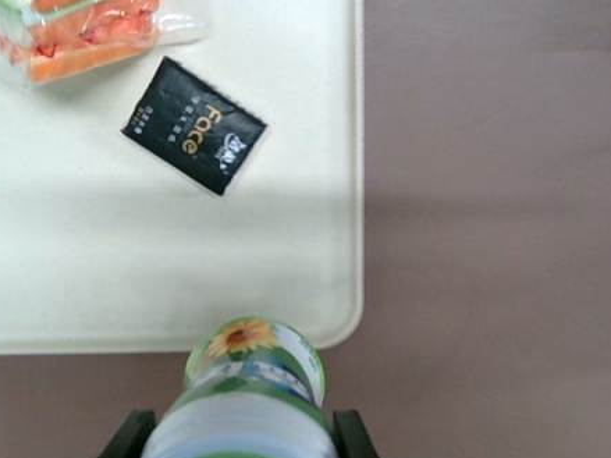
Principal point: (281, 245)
> What would the coordinates of the black Face packet be in the camera's reference frame (x forward, y left, z up), in m?
(0.319, 0.058, 0.075)
